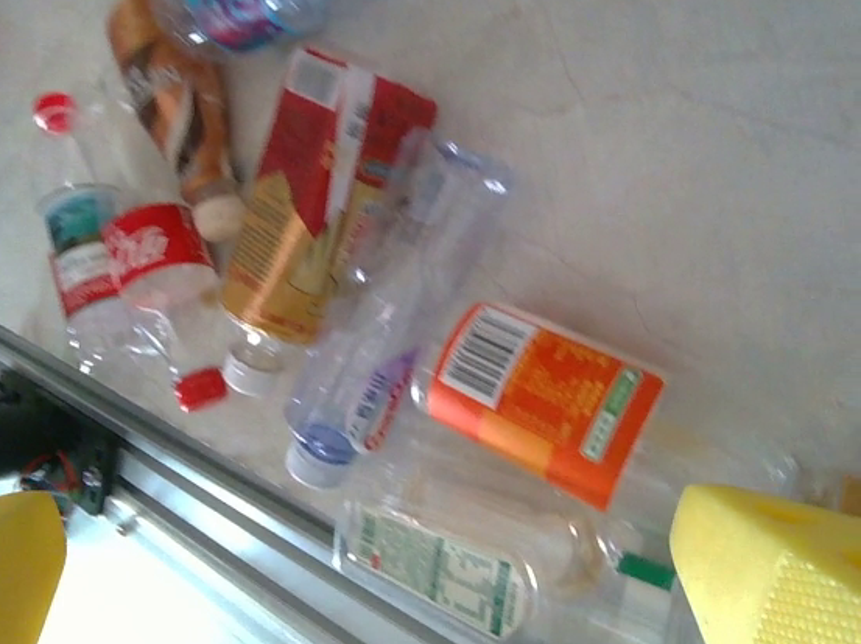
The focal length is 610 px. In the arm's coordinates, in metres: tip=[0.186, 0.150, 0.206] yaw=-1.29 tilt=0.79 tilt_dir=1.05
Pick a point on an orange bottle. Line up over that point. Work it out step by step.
Orange bottle: at (534, 397)
Where the gripper would land: (603, 415)
Gap right in the picture ≈ -0.024 m
Gap up in the picture ≈ 0.005 m
Picture right, in the arm's axes = (cos(yaw), sin(yaw)) = (cos(-1.29), sin(-1.29)) = (0.277, -0.961)
Picture up, in the arm's axes = (-sin(yaw), cos(yaw)) = (0.961, 0.277)
Move = gap right * picture right + gap up * picture up = -0.024 * (0.277, -0.961) + 0.005 * (0.961, 0.277) = (-0.002, 0.024) m
Target = tip + move = (0.186, 0.150) + (-0.002, 0.024) = (0.184, 0.174) m
Length of the move = sqrt((-0.002)^2 + 0.024^2) = 0.024 m
Lined up to begin with (within 0.02 m)? 0.024 >= 0.02, so no
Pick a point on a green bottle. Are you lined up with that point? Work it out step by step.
Green bottle: at (449, 568)
Where the gripper would land: (603, 415)
Gap right in the picture ≈ -0.061 m
Gap up in the picture ≈ -0.064 m
Picture right, in the arm's axes = (cos(yaw), sin(yaw)) = (cos(-1.29), sin(-1.29)) = (0.277, -0.961)
Picture up, in the arm's axes = (-sin(yaw), cos(yaw)) = (0.961, 0.277)
Move = gap right * picture right + gap up * picture up = -0.061 * (0.277, -0.961) + (-0.064) * (0.961, 0.277) = (-0.078, 0.041) m
Target = tip + move = (0.186, 0.150) + (-0.078, 0.041) = (0.108, 0.191) m
Length of the move = sqrt((-0.078)^2 + 0.041^2) = 0.088 m
Lined up (within 0.02 m)? 0.088 >= 0.02, so no
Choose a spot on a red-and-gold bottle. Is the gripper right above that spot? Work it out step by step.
Red-and-gold bottle: at (316, 195)
Where the gripper would land: (603, 415)
Gap right in the picture ≈ -0.120 m
Gap up in the picture ≈ 0.092 m
Picture right, in the arm's axes = (cos(yaw), sin(yaw)) = (cos(-1.29), sin(-1.29)) = (0.277, -0.961)
Picture up, in the arm's axes = (-sin(yaw), cos(yaw)) = (0.961, 0.277)
Move = gap right * picture right + gap up * picture up = -0.120 * (0.277, -0.961) + 0.092 * (0.961, 0.277) = (0.055, 0.141) m
Target = tip + move = (0.186, 0.150) + (0.055, 0.141) = (0.241, 0.291) m
Length of the move = sqrt(0.055^2 + 0.141^2) = 0.151 m
Lined up (within 0.02 m)? 0.151 >= 0.02, so no
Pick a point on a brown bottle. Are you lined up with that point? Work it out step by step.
Brown bottle: at (176, 94)
Where the gripper would land: (603, 415)
Gap right in the picture ≈ -0.241 m
Gap up in the picture ≈ 0.176 m
Picture right, in the arm's axes = (cos(yaw), sin(yaw)) = (cos(-1.29), sin(-1.29)) = (0.277, -0.961)
Picture up, in the arm's axes = (-sin(yaw), cos(yaw)) = (0.961, 0.277)
Move = gap right * picture right + gap up * picture up = -0.241 * (0.277, -0.961) + 0.176 * (0.961, 0.277) = (0.102, 0.280) m
Target = tip + move = (0.186, 0.150) + (0.102, 0.280) = (0.288, 0.430) m
Length of the move = sqrt(0.102^2 + 0.280^2) = 0.298 m
Lined up (within 0.02 m)? 0.298 >= 0.02, so no
